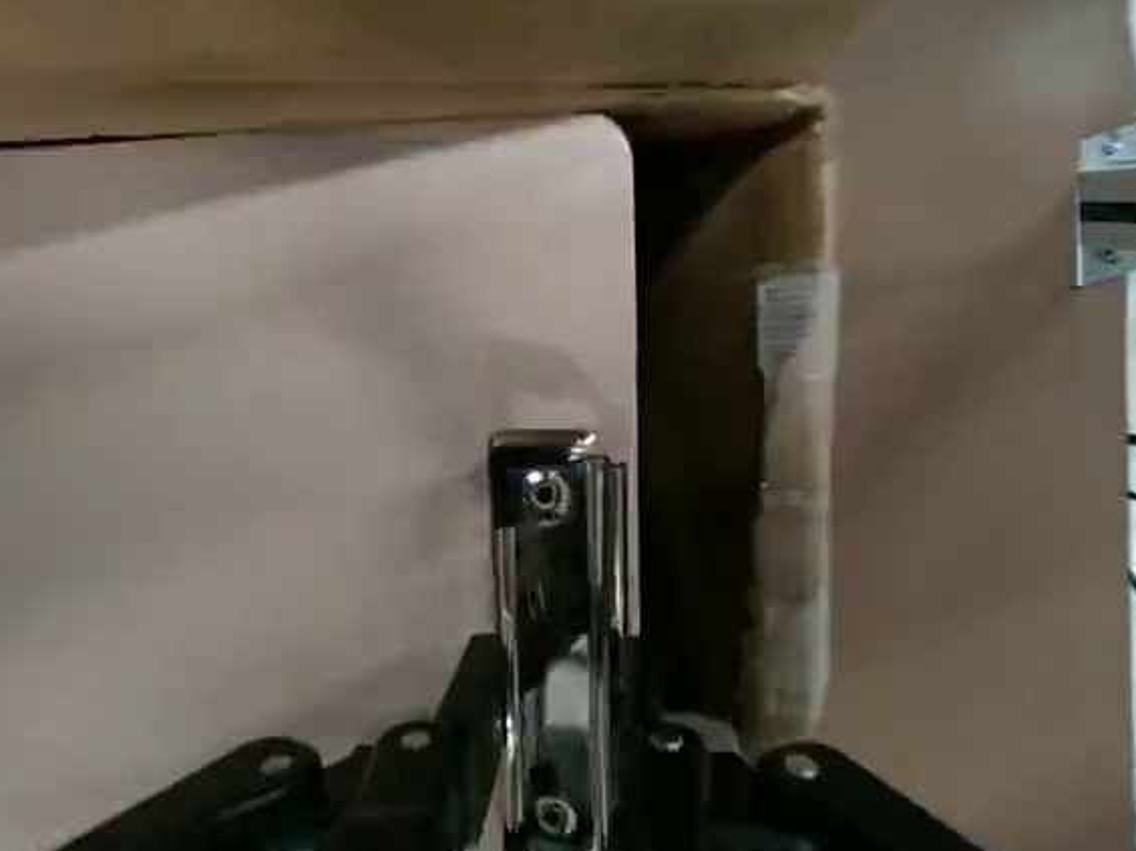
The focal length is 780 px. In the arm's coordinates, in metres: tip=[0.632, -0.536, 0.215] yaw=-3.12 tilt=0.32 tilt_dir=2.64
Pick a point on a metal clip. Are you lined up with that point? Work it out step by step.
Metal clip: at (559, 566)
Spot straight below the gripper: (565, 678)
Offset right in the picture ≈ 0.000 m
Offset up in the picture ≈ 0.025 m
Picture right, in the arm's axes = (cos(yaw), sin(yaw)) = (cos(-3.12), sin(-3.12)) = (-1.000, -0.022)
Picture up, in the arm's axes = (-sin(yaw), cos(yaw)) = (0.022, -1.000)
Move = offset right * picture right + offset up * picture up = 0.000 * (-1.000, -0.022) + 0.025 * (0.022, -1.000) = (0.001, -0.025) m
New position = tip + move = (0.632, -0.536) + (0.001, -0.025) = (0.633, -0.561) m
Length of the move = sqrt(0.001^2 + (-0.025)^2) = 0.025 m
Lined up (within 0.02 m)? 0.025 >= 0.02, so no
